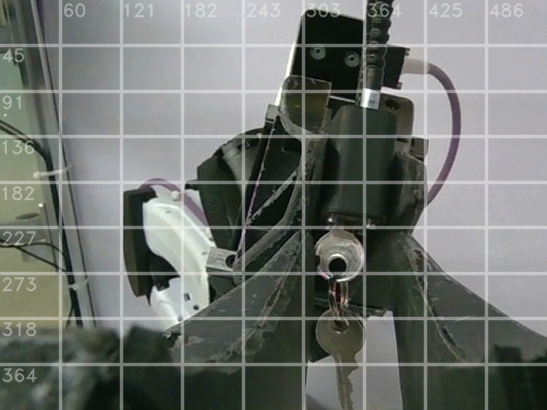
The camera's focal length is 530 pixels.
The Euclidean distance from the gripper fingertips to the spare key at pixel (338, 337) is 3cm.
